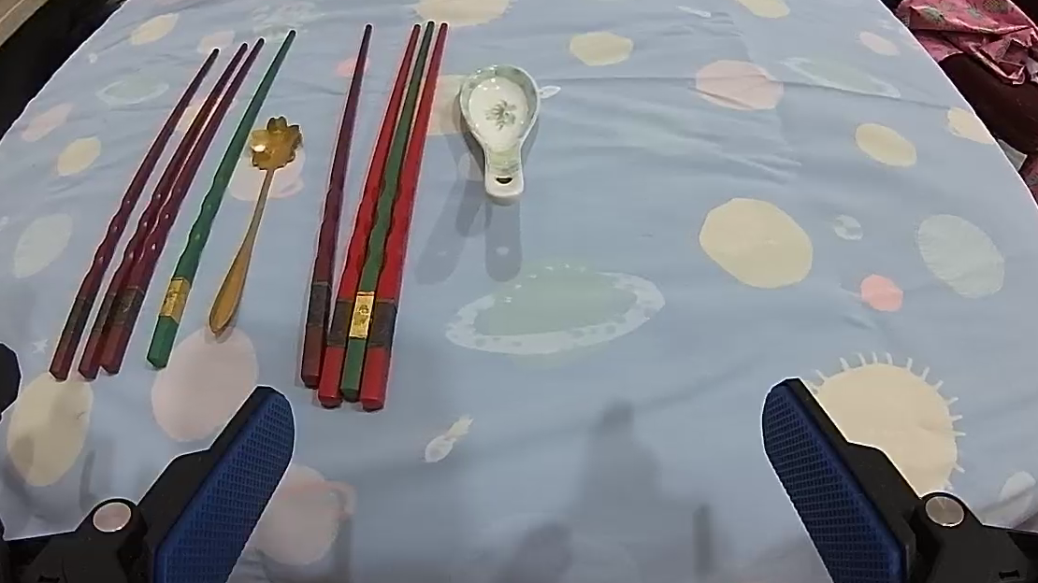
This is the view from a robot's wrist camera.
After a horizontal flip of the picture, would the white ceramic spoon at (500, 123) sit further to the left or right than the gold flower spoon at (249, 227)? left
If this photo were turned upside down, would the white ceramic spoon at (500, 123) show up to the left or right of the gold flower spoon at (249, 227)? left
